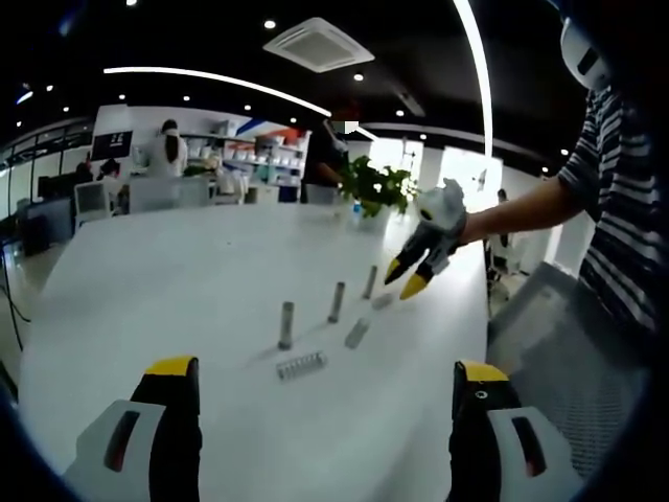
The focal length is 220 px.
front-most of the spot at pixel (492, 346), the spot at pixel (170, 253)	spot at pixel (492, 346)
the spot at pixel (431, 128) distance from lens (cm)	382.1
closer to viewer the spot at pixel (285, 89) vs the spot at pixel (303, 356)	spot at pixel (303, 356)
